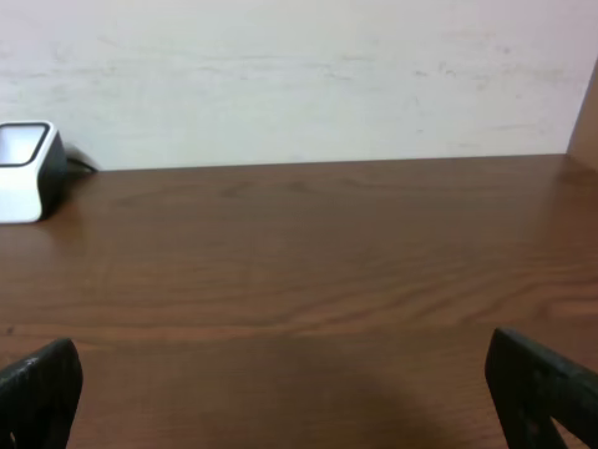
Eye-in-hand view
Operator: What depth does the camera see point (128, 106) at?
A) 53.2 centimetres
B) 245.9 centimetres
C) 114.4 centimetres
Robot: A
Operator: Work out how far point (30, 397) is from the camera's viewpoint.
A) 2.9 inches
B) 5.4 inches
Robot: A
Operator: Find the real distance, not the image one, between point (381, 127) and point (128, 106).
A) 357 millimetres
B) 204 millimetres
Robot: A
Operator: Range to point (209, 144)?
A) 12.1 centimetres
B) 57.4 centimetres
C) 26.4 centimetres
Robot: B
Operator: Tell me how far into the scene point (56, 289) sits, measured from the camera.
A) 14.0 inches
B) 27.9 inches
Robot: A
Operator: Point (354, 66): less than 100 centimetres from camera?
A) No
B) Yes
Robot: B
